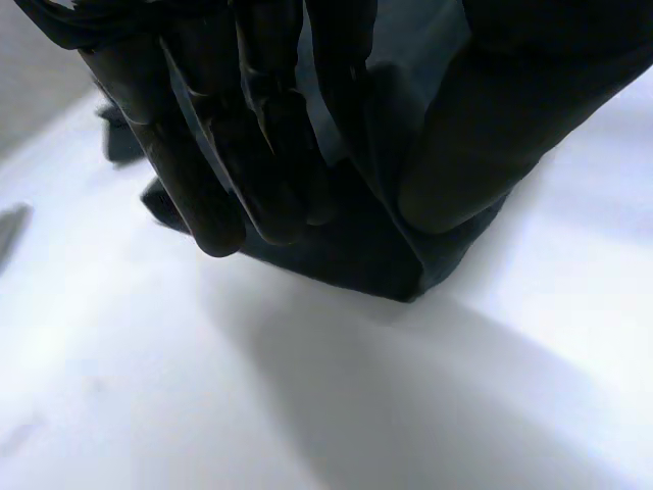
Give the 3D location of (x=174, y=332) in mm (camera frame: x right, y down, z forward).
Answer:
(-87, 48, 227)

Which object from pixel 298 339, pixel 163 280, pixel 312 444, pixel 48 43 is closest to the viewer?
pixel 312 444

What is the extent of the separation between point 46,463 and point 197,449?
0.091 meters

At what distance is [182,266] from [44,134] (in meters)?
0.524

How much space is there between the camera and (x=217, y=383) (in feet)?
0.662

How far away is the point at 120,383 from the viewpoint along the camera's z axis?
21.8 cm

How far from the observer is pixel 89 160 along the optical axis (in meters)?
0.434

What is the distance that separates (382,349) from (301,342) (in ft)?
0.135

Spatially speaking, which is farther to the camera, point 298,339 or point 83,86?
point 83,86

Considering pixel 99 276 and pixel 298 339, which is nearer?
pixel 298 339

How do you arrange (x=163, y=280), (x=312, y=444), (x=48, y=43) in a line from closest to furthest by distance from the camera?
(x=312, y=444) → (x=163, y=280) → (x=48, y=43)

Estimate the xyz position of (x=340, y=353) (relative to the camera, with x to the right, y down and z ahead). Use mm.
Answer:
(6, 51, 196)

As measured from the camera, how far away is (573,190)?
8.61 inches

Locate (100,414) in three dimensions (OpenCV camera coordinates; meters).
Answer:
(-0.120, 0.088, 0.210)

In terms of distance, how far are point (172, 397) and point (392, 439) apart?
0.367 feet

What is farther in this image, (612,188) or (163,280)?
(163,280)

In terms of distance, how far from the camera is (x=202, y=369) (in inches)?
8.22

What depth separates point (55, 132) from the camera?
1.914 ft

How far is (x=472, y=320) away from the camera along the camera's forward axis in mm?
190

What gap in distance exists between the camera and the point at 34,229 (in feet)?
1.221

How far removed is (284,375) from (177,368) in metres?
0.062

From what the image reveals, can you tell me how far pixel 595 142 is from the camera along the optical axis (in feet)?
0.772

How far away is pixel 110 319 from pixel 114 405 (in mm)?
60
